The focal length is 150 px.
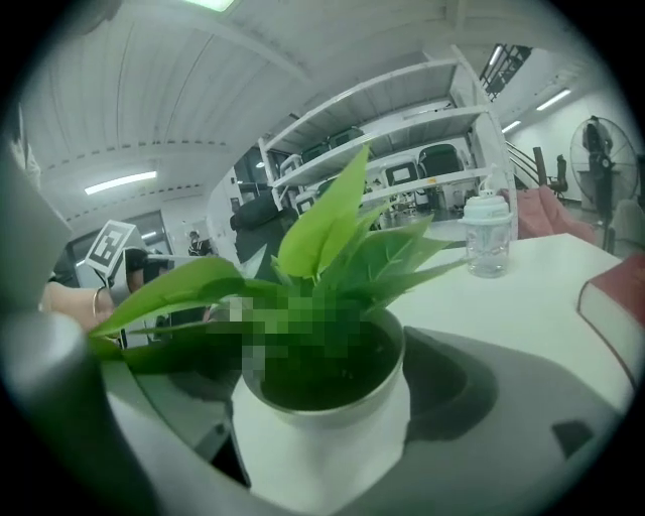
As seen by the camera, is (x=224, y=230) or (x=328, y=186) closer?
(x=328, y=186)

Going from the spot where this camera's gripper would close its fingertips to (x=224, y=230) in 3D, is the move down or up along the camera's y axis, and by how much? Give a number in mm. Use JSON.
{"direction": "up", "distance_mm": 733}

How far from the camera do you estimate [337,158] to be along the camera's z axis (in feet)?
3.858

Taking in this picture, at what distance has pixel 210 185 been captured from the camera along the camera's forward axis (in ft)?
10.758

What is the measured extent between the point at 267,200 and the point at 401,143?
1282mm

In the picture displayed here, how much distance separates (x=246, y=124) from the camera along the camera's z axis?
1826mm

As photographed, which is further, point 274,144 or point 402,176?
point 274,144

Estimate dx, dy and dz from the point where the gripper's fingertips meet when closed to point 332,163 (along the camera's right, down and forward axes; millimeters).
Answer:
(113, -906, 1190)

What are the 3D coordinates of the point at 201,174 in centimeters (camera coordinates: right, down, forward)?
(-268.8, -178.8, 263.9)

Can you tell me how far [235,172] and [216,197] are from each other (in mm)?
1314

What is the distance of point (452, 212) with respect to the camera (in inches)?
128.93

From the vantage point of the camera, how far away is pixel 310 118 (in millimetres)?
1046

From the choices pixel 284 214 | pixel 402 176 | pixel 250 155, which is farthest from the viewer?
pixel 250 155

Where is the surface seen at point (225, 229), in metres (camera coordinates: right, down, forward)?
(-2.710, -0.712, 3.851)

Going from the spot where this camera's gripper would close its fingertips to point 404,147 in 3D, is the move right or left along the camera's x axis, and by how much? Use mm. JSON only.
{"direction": "right", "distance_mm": 823}

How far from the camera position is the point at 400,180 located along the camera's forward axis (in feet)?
3.306

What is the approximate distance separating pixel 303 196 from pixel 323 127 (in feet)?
2.441

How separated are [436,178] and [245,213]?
120.4 centimetres

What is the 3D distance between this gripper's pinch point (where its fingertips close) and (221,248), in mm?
4505

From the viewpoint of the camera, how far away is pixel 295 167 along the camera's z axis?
139.5 centimetres

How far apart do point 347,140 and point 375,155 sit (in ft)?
1.347

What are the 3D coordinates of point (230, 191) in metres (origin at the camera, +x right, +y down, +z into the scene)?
(-2.796, -1.930, 4.079)

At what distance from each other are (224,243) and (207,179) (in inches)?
67.90

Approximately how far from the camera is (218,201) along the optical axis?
3723mm

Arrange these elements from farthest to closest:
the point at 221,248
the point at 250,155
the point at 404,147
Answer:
1. the point at 250,155
2. the point at 221,248
3. the point at 404,147

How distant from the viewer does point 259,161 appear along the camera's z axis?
5.217 metres

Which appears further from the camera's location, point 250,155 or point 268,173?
point 250,155
